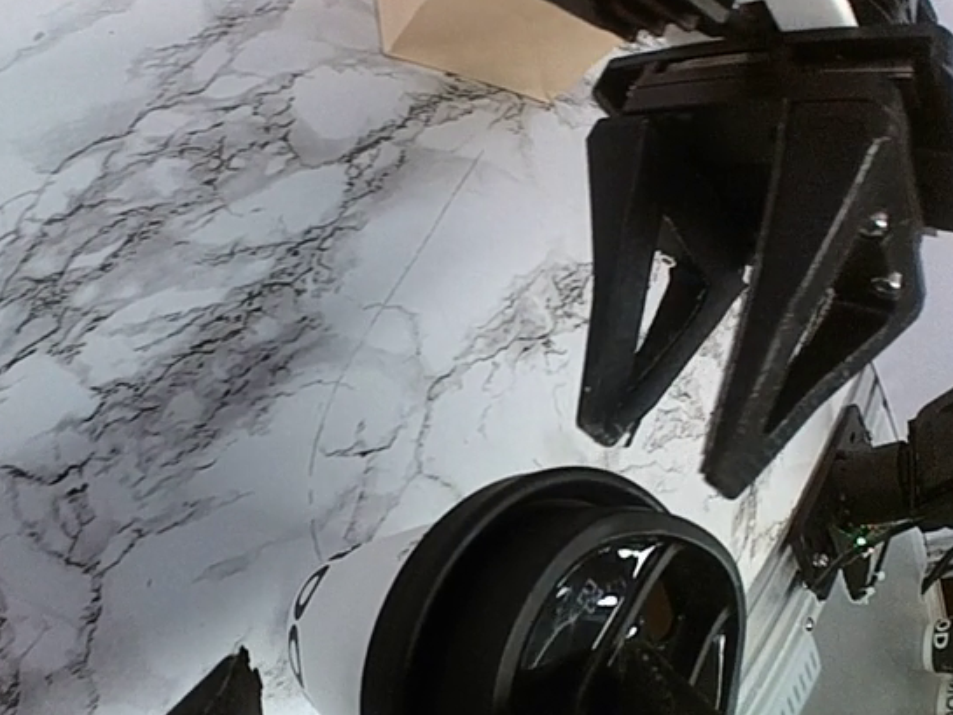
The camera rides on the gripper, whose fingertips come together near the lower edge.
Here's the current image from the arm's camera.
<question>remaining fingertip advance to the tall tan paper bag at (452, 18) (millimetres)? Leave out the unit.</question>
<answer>242</answer>
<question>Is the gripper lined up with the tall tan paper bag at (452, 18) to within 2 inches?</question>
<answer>no</answer>
